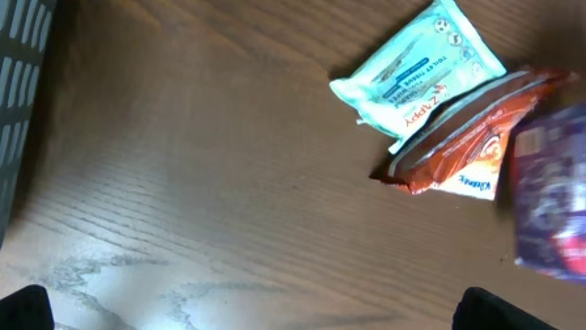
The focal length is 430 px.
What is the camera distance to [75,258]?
0.327 meters

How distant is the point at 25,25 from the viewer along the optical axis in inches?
8.82

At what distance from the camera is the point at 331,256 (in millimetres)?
383

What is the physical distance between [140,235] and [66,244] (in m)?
0.059

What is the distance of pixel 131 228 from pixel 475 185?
0.288 meters

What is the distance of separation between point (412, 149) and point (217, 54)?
17.3 cm

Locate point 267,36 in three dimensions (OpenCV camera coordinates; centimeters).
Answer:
(-2.1, -10.5, 34.4)

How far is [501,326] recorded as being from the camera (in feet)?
0.270

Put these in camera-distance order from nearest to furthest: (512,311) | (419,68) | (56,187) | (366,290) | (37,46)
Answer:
(512,311) < (37,46) < (56,187) < (419,68) < (366,290)

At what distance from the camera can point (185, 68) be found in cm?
33.0

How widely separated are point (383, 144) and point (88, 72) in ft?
0.827

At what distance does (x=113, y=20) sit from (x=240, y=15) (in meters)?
0.098

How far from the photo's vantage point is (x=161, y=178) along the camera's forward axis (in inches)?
13.24

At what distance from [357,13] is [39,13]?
24.1 centimetres

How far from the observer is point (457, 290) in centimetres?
42.1

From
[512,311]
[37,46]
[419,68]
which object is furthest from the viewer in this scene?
[419,68]

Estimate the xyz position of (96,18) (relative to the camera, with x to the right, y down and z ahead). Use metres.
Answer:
(-0.150, -0.111, 0.308)

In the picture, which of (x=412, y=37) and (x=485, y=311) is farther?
(x=412, y=37)

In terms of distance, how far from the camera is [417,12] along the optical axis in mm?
373

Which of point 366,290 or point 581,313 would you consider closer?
point 366,290

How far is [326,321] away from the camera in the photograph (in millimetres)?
391

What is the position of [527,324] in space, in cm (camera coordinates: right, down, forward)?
(4.1, 2.8, 7.8)

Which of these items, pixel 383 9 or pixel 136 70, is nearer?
pixel 136 70
